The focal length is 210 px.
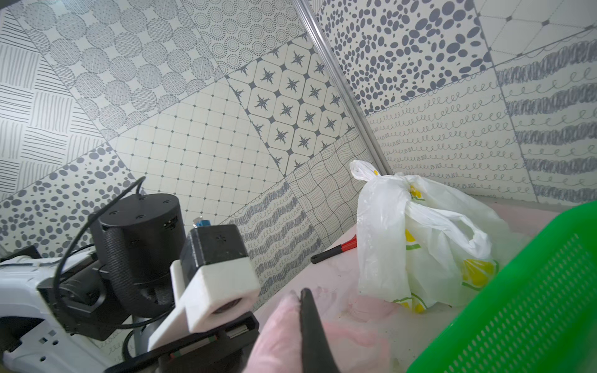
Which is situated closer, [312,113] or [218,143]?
[218,143]

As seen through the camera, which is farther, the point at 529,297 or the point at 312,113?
the point at 312,113

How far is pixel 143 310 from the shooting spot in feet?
0.58

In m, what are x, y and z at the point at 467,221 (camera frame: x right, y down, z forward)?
(0.203, 0.043, 0.246)

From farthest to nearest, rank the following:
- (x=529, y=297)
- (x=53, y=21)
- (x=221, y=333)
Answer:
(x=53, y=21)
(x=529, y=297)
(x=221, y=333)

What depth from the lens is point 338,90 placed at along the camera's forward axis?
0.71 meters

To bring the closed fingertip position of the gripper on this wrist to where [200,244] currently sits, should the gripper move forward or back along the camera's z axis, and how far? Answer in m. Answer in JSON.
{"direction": "forward", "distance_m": 0.018}

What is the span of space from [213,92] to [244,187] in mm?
276

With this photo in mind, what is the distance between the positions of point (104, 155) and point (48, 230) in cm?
21.7

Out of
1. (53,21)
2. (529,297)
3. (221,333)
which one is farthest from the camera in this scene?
(53,21)

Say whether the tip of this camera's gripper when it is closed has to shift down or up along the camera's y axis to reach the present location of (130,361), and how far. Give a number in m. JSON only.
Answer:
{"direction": "down", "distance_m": 0.053}

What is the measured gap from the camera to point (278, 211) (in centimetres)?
68.5

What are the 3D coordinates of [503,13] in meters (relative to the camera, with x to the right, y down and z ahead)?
(0.322, -0.243, 0.322)

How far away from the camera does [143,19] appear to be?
21.71 inches

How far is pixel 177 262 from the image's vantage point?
5.01 inches

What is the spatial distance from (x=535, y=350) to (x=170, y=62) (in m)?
0.84

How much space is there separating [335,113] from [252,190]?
14.91 inches

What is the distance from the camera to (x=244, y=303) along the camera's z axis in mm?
115

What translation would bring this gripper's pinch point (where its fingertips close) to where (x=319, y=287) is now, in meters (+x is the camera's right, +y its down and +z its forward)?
(0.062, 0.209, 0.457)

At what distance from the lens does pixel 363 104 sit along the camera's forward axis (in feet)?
2.29

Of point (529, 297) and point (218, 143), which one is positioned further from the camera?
point (218, 143)

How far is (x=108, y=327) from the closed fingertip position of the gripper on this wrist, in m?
0.21

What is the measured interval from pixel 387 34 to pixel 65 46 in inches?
30.88

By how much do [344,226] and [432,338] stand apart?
0.45 meters

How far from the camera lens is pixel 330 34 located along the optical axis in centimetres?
64.9

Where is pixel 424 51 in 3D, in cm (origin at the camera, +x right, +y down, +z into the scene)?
(27.7, -26.2, 44.7)

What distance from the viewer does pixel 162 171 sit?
58.5 centimetres
